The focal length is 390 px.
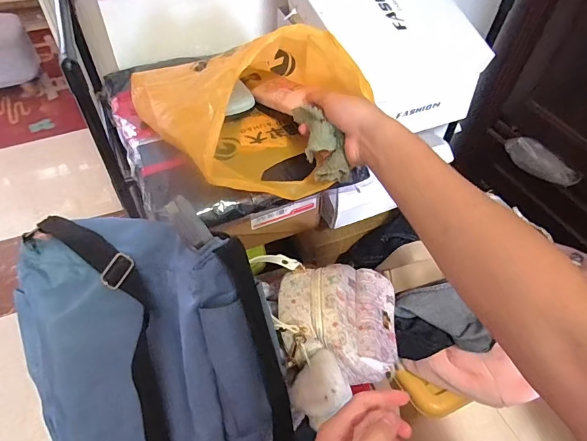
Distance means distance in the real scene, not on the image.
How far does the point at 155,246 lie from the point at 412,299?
38.3 centimetres

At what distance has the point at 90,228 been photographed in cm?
44.9

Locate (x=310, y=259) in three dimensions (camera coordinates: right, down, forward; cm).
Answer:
(3.5, 7.7, 76.7)

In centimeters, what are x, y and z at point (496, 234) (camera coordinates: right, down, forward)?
(15.1, 1.1, 28.6)

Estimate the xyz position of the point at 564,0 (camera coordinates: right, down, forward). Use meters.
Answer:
(0.554, -0.449, 0.788)

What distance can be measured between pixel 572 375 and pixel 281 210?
1.422 feet

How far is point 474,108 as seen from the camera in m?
1.030

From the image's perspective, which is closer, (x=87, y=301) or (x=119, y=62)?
(x=87, y=301)

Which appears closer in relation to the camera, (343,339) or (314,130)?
(314,130)

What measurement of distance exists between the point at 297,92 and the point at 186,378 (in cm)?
36.2

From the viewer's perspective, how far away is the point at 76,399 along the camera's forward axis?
0.432 meters

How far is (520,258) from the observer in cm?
27.5

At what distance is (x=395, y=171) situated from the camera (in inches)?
14.38

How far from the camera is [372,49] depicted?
53.5cm

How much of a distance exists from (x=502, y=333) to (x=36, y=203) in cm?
157.5

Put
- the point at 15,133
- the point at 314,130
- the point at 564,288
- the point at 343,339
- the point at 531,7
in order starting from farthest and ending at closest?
the point at 15,133 → the point at 531,7 → the point at 343,339 → the point at 314,130 → the point at 564,288

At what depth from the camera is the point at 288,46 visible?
0.477 meters

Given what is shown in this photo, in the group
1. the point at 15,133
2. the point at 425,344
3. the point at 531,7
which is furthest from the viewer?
the point at 15,133

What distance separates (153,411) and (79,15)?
0.561 m

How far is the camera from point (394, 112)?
55.5cm

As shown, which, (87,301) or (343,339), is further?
(343,339)

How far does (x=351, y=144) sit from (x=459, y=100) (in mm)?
264

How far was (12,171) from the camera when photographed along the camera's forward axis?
1.379 m
